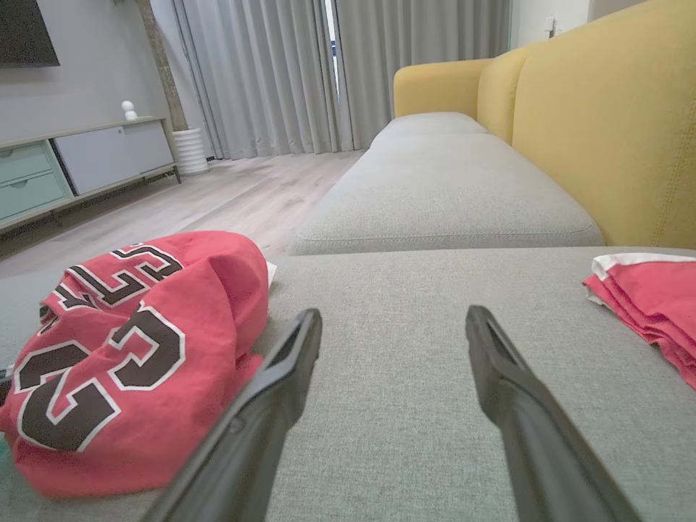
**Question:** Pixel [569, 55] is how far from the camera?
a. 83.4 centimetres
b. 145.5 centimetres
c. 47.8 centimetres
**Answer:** a.

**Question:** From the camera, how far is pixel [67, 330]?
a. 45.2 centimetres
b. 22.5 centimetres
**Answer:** b.

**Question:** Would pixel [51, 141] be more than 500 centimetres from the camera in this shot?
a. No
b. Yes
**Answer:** a.

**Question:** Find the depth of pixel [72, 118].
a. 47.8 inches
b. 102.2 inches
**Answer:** b.

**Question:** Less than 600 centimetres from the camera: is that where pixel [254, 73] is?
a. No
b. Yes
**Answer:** b.

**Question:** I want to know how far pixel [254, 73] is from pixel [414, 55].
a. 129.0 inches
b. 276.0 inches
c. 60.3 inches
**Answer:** c.

